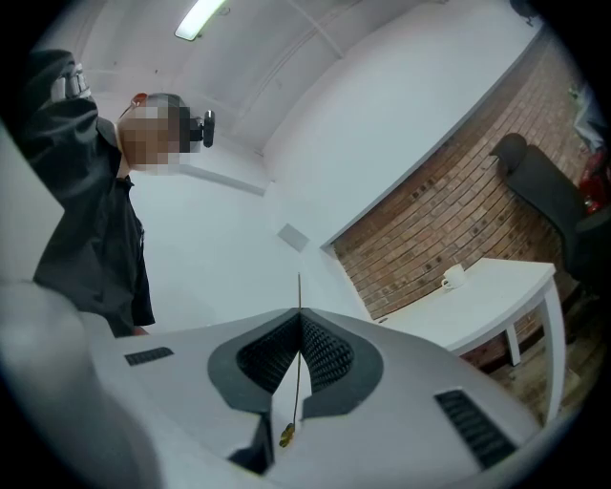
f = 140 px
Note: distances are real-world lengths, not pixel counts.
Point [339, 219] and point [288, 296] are 622 mm apart.
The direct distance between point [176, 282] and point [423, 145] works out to 1479 mm.
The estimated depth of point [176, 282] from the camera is 488 mm.
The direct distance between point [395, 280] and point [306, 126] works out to 1644 mm.
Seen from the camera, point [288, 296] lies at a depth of 838 mm.
